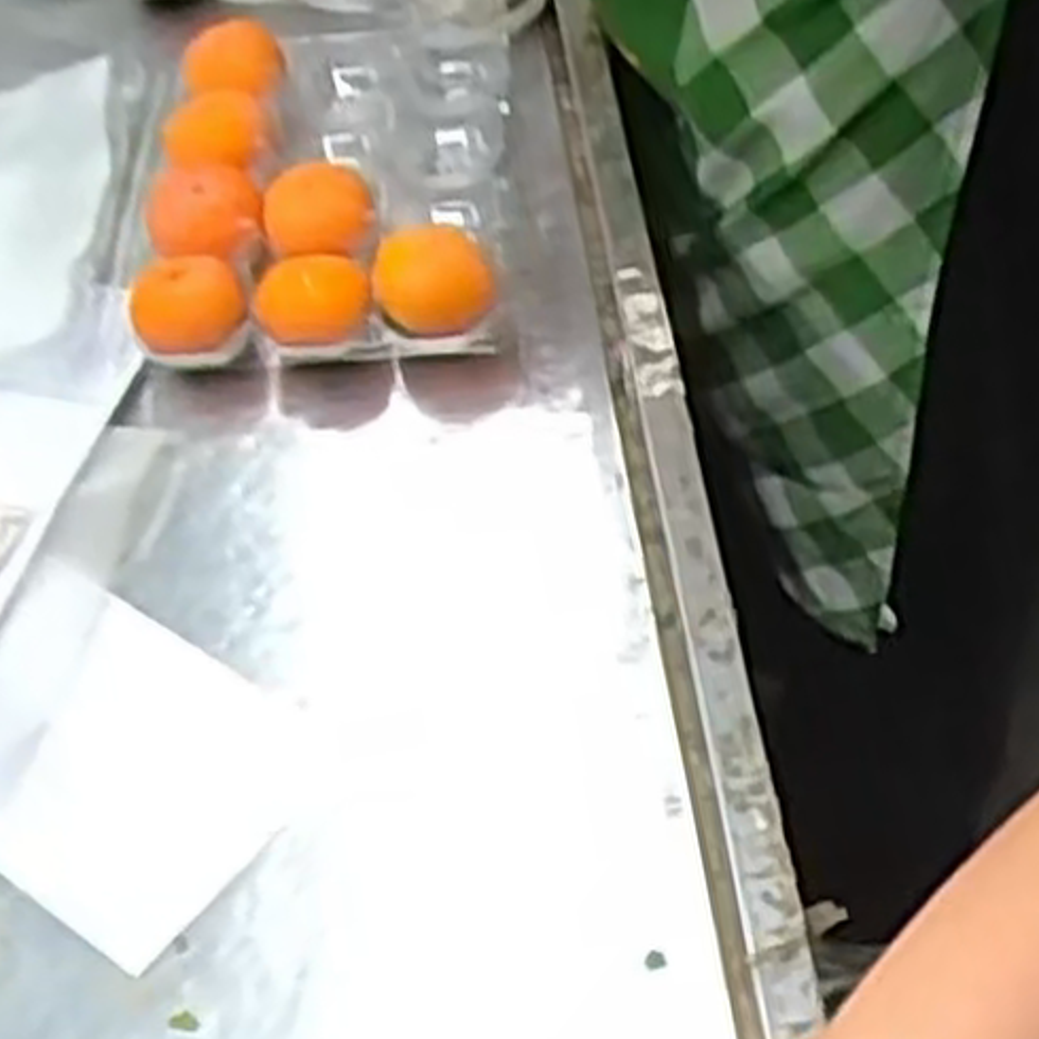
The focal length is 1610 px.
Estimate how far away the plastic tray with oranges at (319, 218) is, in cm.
74.6
